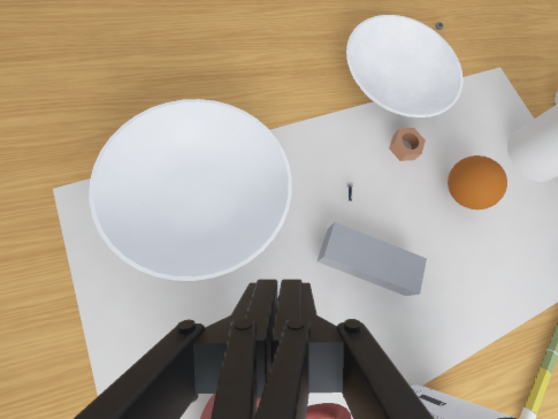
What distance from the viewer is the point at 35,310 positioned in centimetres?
30.4

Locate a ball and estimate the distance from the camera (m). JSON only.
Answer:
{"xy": [478, 182], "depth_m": 0.326}

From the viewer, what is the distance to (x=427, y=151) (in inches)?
15.26

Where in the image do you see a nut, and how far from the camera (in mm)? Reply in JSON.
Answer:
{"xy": [411, 139], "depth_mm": 381}

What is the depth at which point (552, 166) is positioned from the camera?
36.0 centimetres

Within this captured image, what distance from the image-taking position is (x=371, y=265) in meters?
0.314

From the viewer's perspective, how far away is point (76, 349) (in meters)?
0.300

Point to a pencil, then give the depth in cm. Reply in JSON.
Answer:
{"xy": [547, 366], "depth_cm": 32.8}

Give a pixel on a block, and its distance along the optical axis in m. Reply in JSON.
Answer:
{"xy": [372, 260], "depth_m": 0.315}

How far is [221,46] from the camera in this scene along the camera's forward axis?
39.5cm

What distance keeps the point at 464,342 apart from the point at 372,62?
1.049ft

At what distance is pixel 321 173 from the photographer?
0.364 m

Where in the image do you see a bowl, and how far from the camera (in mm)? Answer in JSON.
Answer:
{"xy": [190, 190], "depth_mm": 339}

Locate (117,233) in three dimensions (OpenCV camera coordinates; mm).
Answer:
(-125, 17, 295)

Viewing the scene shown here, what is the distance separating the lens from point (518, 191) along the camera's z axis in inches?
15.26

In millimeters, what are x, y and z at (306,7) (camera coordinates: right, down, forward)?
(36, -258, 429)

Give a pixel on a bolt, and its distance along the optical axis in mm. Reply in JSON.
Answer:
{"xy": [350, 190], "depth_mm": 357}
